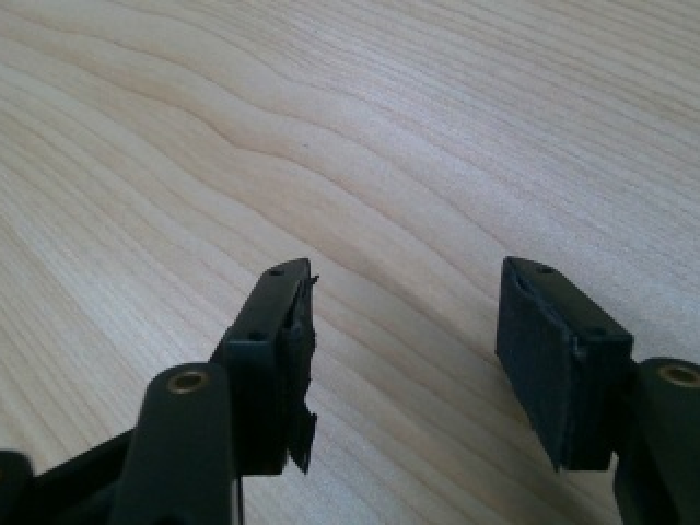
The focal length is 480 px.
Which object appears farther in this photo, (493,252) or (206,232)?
(206,232)

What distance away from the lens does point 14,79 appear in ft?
0.608

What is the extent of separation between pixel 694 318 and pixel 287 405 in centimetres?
9.7

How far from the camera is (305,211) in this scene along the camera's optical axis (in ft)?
0.460

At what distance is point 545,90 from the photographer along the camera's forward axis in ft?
0.435

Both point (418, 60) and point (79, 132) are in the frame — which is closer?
point (418, 60)

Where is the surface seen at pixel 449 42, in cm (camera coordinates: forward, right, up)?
(14.4, 3.1, 6.7)

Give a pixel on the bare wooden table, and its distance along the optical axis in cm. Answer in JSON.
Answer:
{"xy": [364, 132], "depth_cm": 14.3}

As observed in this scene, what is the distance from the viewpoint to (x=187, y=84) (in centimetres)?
16.4

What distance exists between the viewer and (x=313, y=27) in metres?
0.158

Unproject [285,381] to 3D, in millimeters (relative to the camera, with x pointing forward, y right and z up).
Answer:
(77, -10, -19)

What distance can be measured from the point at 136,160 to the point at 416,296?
10.4 centimetres

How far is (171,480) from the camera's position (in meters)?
0.052

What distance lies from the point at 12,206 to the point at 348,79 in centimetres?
12.4

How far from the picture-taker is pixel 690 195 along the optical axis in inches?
4.57

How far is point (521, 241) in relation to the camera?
123mm

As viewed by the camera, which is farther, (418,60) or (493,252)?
(418,60)
